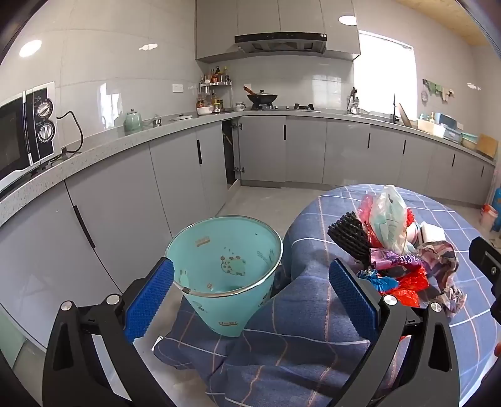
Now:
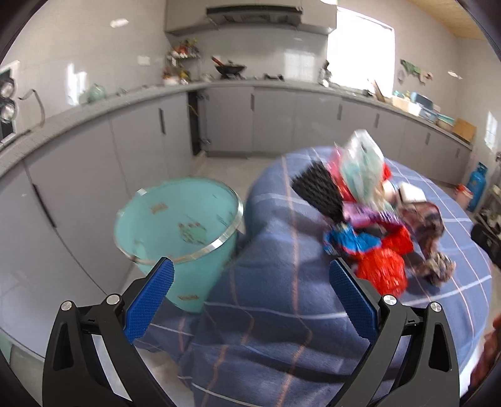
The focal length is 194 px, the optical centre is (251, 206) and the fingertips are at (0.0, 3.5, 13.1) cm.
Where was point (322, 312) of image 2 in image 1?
[348, 340]
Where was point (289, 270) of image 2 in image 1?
[323, 305]
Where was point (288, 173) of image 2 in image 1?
[324, 214]
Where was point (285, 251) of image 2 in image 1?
[321, 289]
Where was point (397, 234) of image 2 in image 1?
[415, 273]
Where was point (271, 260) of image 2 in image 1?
[308, 296]
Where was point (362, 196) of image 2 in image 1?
[387, 241]
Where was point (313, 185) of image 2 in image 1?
[346, 233]
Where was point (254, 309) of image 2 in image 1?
[289, 336]
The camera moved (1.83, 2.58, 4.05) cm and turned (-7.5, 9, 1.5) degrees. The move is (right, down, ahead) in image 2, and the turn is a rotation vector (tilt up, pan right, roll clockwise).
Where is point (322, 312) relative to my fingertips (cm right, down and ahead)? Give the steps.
Match in image 1: (348, 340)
Lens distortion: too large to triangulate
Depth by eye ≈ 15.7 cm
Right of the camera ≈ 6.8 cm
Down from the camera ≈ 10.2 cm
Offset = (right, down, depth) − fingertips = (6.8, 10.2, 15.7) − (0.0, 3.5, 13.1) = (6.8, 6.7, 2.6) cm
Between the fingers? no
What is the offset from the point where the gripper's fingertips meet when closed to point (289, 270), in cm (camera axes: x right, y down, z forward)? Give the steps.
Match in image 1: (323, 305)
Lens distortion: too large to triangulate
Depth by eye ≈ 19.2 cm
Right of the camera ≈ 4.0 cm
Down from the camera ≈ 6.7 cm
Offset = (right, down, depth) − fingertips = (4.0, 6.7, 19.2) − (0.0, 3.5, 13.1) = (4.0, 3.2, 6.1) cm
Between the fingers? no
